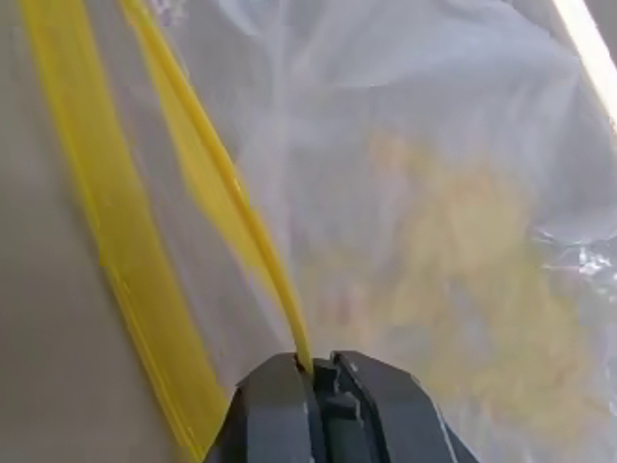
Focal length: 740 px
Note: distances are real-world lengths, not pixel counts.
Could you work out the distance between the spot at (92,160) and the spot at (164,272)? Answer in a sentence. A string stretched from the spot at (92,160) to the spot at (164,272) would measure 2.2 cm.
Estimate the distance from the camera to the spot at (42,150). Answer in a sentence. The spot at (42,150) has a depth from the camera of 12.0 cm.
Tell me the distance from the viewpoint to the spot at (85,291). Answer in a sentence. By my estimate, the spot at (85,291) is 11.6 cm from the camera.
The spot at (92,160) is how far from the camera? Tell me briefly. The spot at (92,160) sits 12.2 cm from the camera.
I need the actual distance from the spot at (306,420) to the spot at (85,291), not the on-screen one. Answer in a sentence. The distance of the spot at (306,420) from the spot at (85,291) is about 5.7 cm.
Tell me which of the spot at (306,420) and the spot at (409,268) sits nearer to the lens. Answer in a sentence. In the depth comparison of the spot at (306,420) and the spot at (409,268), the closer one is the spot at (306,420).
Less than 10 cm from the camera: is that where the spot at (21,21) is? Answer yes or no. no
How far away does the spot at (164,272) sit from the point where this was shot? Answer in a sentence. From the lens, the spot at (164,272) is about 12.2 cm away.
